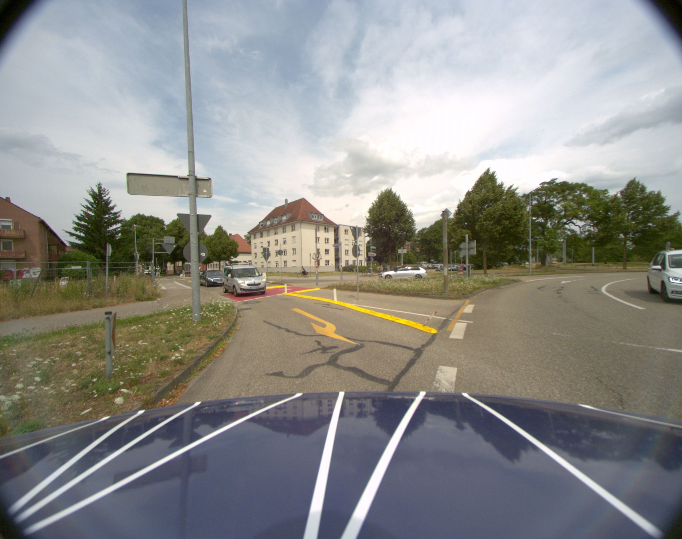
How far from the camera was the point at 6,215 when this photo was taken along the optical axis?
106 feet

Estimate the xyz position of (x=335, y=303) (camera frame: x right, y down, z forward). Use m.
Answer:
(-0.29, 1.31, 10.06)

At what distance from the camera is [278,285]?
21671mm

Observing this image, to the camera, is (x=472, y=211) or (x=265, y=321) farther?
(x=472, y=211)

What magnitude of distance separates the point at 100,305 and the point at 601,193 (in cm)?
5086

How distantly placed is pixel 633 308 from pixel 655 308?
0.55m

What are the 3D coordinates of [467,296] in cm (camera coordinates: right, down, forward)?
(588, 115, 1127)

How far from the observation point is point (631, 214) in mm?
31539

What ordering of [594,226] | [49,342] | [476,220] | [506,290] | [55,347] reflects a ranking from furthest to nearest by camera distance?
[594,226] > [476,220] > [506,290] > [49,342] > [55,347]

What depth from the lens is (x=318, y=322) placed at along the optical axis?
7.23m

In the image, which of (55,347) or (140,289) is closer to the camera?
(55,347)

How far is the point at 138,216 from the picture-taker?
6903cm

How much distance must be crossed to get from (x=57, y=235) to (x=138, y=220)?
18365 millimetres

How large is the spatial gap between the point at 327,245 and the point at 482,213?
124 ft

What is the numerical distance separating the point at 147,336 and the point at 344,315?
5.24 meters

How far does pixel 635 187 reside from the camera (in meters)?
29.9

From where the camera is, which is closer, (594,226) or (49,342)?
(49,342)

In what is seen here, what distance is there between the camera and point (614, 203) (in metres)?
30.5

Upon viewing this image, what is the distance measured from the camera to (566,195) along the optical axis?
38.6 m

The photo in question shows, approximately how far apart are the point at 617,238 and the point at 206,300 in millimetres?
49587

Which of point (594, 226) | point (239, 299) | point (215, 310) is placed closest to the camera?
point (215, 310)

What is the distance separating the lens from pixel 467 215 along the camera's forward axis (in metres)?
27.4

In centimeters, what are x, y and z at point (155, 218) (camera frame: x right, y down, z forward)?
(-5542, -1590, 7113)
